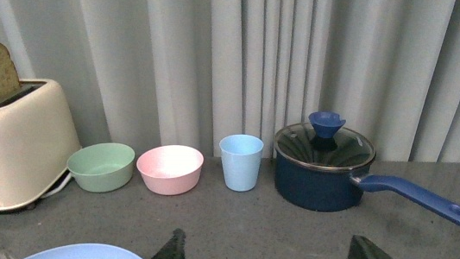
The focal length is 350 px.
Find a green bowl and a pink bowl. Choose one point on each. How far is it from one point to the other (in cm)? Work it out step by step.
Green bowl: pixel (97, 163), depth ≈ 66.0 cm
Pink bowl: pixel (170, 168), depth ≈ 66.2 cm
Offset across the image ≈ 14.0 cm
Depth offset = 66.2 − 66.0 = 0.2 cm
Distance = √(offset across the image² + depth offset²) = √(14.0² + 0.2²) = 14.0 cm
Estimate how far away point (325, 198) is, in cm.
55.1
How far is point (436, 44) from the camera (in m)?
0.596
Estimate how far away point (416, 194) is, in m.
0.450
